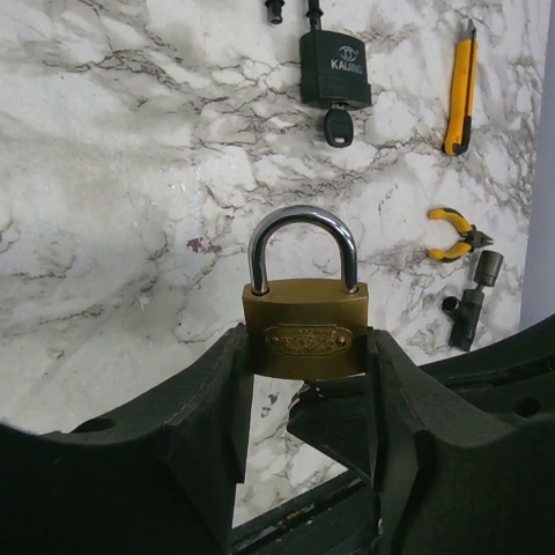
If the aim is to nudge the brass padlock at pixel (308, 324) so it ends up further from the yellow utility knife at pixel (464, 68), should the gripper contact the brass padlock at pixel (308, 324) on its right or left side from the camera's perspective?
right
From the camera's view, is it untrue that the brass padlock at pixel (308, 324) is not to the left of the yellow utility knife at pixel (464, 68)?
yes
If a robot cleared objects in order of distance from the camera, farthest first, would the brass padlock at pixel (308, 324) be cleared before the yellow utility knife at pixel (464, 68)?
no
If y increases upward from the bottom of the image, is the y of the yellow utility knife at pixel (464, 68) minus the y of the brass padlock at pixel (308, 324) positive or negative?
positive
